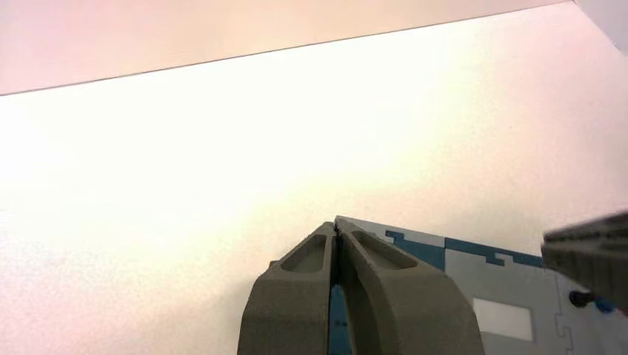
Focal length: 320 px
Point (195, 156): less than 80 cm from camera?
yes
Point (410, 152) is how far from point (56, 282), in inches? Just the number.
17
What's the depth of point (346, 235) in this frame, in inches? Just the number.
5
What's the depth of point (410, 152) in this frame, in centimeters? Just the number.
44
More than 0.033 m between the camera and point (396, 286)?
yes
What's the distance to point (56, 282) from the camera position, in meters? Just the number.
0.33
